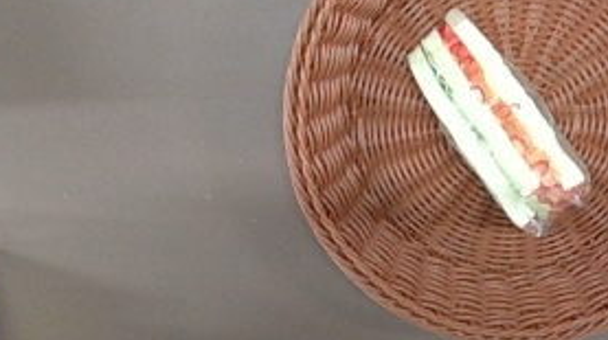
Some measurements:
Looking at the round reddish-brown wicker basket at (x=354, y=194) and the sandwich at (x=494, y=126), which would measure shorter in length if you took a ruler to it?
Options: the round reddish-brown wicker basket | the sandwich
Answer:
the sandwich
I need the sandwich at (x=494, y=126) at the round reddish-brown wicker basket at (x=354, y=194). Do I move it left or right in the picture?
Options: right | left
Answer:
left
Vertically in the image, from the sandwich at (x=494, y=126) to the round reddish-brown wicker basket at (x=354, y=194): up or down?
Options: up | down
Answer:
down
